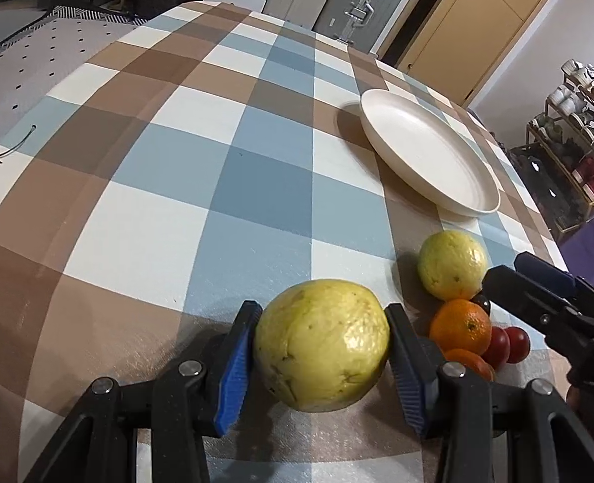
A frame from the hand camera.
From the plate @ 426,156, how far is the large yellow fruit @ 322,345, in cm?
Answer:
36.0 cm
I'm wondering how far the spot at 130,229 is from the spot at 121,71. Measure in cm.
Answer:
21.1 cm
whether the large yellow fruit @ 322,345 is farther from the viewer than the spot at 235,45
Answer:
no
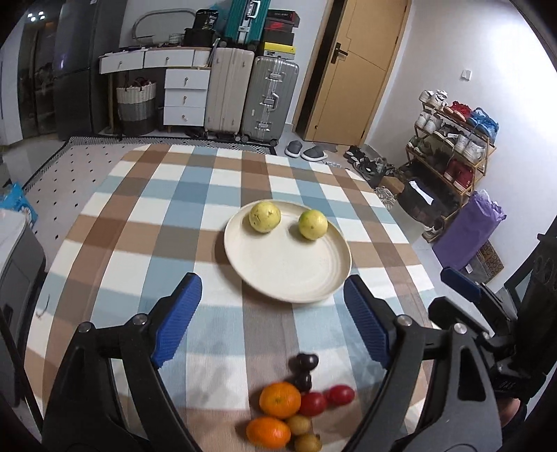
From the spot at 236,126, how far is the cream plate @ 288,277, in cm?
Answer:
185.7 cm
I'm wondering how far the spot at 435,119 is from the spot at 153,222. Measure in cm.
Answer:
205.2 cm
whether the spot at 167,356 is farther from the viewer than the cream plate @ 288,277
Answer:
no
